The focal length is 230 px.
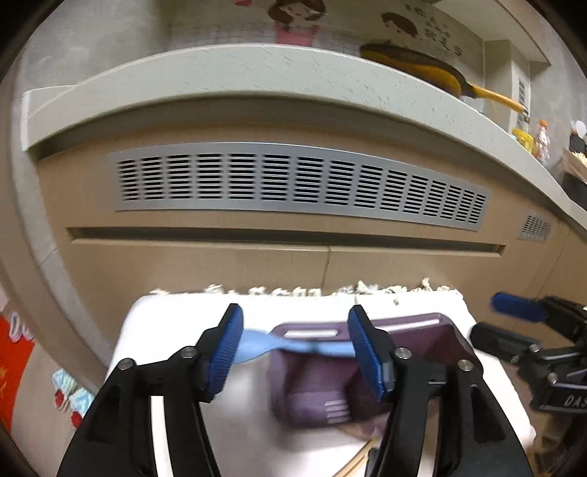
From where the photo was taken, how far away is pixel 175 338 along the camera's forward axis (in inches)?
9.74

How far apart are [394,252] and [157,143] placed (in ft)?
1.153

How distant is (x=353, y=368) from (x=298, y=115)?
0.848ft

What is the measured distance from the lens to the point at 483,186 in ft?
0.865

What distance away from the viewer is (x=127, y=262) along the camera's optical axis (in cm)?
27.8

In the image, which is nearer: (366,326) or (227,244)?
(366,326)

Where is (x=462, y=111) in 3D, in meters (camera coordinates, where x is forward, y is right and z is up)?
(0.181, 0.208, 0.168)

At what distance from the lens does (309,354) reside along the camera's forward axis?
0.164 meters

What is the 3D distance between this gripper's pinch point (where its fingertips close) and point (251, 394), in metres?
0.152

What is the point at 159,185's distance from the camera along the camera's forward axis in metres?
0.227

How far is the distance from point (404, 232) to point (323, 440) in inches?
11.17

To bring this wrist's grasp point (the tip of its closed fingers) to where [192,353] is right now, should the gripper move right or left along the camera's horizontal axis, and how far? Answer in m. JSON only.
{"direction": "left", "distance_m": 0.041}

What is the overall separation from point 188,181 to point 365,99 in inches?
8.26

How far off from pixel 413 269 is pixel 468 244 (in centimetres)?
13.9

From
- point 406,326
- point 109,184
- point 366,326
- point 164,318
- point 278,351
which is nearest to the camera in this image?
point 366,326

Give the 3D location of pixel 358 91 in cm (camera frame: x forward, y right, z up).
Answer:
(17.5, 6.3, 15.3)

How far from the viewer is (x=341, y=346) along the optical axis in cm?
16.8

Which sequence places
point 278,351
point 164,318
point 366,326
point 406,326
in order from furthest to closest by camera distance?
1. point 164,318
2. point 406,326
3. point 278,351
4. point 366,326

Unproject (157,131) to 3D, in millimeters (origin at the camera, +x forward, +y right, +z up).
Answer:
(194, -152, 129)

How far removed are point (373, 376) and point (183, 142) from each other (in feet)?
0.854

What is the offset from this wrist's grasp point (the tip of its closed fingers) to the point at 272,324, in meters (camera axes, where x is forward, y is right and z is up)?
(0.160, -0.028, -0.068)

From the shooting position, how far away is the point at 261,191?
0.814 ft

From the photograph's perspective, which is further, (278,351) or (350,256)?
(350,256)

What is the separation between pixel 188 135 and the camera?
0.203 metres

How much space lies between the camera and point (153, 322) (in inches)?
10.16

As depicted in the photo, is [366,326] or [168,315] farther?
[168,315]

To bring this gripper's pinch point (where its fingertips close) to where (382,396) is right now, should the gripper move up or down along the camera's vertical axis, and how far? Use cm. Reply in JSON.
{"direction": "down", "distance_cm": 2.0}
